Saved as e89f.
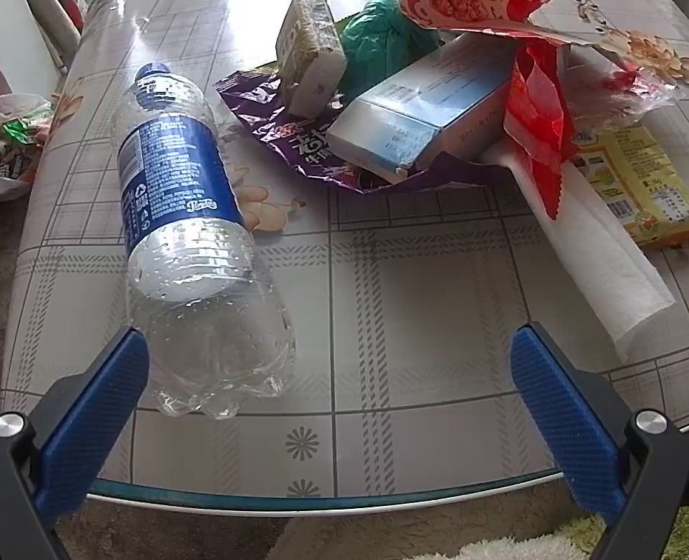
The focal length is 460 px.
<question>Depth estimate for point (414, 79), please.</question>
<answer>25.6 cm</answer>
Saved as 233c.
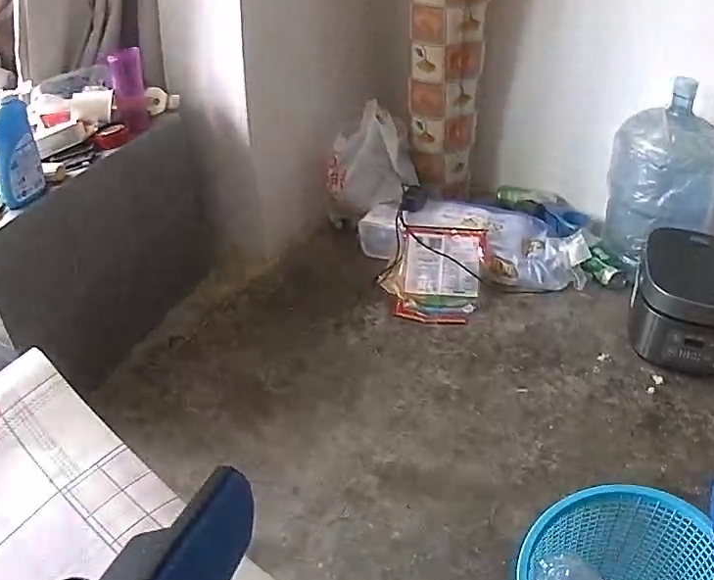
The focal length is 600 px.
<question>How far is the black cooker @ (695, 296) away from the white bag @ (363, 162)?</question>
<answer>83.9 cm</answer>
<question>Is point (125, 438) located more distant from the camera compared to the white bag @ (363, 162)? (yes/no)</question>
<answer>no</answer>
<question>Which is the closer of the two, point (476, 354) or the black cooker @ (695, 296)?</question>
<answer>the black cooker @ (695, 296)</answer>
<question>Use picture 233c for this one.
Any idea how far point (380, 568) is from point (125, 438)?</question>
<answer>53.4 cm</answer>
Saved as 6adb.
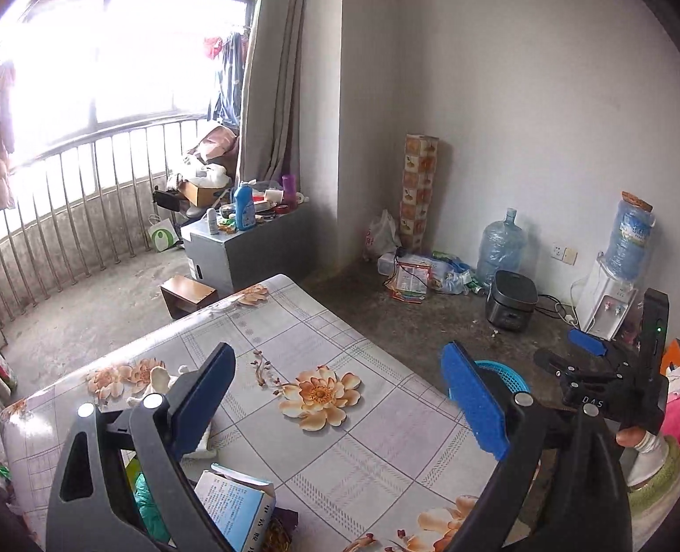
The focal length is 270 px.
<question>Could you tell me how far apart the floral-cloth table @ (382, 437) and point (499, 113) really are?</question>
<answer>165.2 cm</answer>
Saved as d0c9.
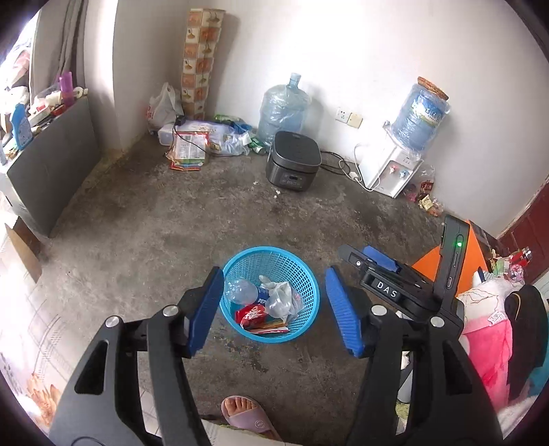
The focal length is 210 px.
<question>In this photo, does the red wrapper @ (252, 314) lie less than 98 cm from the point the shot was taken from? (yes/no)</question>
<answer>yes</answer>
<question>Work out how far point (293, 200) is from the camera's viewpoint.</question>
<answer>102.8 cm</answer>
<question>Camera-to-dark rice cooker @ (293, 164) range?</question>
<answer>90.6 cm</answer>
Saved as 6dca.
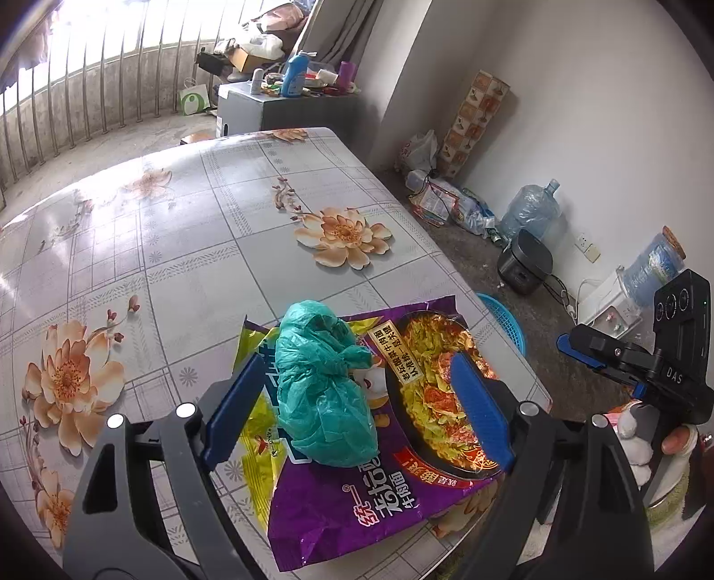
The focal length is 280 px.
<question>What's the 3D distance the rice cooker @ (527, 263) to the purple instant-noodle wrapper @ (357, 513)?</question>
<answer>119.2 cm</answer>
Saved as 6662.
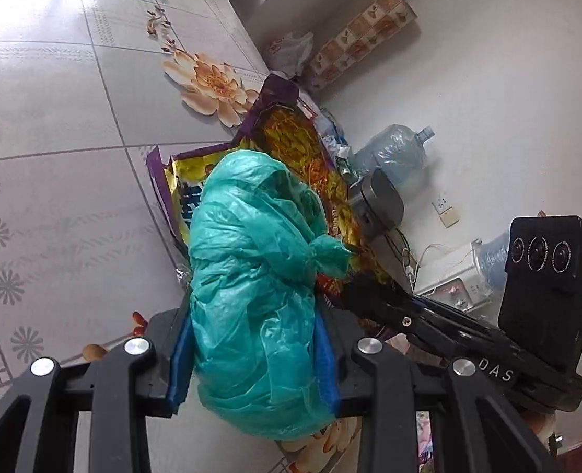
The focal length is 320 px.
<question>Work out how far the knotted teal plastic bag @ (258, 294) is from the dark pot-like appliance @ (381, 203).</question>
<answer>121.7 cm</answer>
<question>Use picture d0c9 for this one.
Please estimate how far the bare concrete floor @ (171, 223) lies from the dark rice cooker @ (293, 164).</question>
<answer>57.3 cm</answer>
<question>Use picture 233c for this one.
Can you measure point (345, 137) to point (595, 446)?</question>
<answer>92.8 cm</answer>
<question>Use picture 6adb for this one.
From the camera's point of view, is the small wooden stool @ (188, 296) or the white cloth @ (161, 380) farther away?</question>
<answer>the small wooden stool</answer>
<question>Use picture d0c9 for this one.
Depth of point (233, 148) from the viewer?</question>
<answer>109.5 cm</answer>
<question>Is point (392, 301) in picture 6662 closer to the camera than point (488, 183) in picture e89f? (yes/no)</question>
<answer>yes</answer>
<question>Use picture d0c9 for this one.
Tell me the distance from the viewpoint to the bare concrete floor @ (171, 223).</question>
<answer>77.3 cm</answer>
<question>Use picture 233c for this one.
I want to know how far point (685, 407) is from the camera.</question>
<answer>99.3 cm</answer>
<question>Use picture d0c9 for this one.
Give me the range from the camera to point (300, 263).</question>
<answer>55.8 cm</answer>
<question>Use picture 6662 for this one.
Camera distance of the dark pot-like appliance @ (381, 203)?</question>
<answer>124.1 cm</answer>
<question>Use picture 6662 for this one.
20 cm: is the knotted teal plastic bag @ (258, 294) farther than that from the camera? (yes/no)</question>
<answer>no</answer>
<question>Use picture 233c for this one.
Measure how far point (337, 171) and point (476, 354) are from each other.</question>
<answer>59.2 cm</answer>
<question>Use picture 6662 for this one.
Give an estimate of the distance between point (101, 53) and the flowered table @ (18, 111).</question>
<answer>9.1 cm</answer>
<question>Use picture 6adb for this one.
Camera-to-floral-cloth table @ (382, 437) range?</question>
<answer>27.9 cm</answer>
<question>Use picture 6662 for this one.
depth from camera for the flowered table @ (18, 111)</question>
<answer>11.7 cm</answer>
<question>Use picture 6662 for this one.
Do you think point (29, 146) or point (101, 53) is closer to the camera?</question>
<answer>point (29, 146)</answer>
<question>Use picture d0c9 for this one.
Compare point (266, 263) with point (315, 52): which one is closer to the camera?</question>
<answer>point (266, 263)</answer>
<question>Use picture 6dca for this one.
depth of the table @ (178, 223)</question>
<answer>24.2 cm</answer>
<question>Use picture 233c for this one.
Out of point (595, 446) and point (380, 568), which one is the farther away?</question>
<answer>point (595, 446)</answer>
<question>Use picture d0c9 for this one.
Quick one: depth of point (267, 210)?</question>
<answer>94.3 cm</answer>
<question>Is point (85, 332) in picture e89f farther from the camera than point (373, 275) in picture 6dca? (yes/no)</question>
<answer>no</answer>
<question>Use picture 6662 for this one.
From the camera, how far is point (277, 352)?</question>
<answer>8.8 cm</answer>
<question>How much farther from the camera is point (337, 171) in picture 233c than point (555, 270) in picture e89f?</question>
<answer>124.6 cm</answer>
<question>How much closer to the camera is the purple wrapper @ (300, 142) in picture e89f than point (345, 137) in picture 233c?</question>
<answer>117.5 cm</answer>
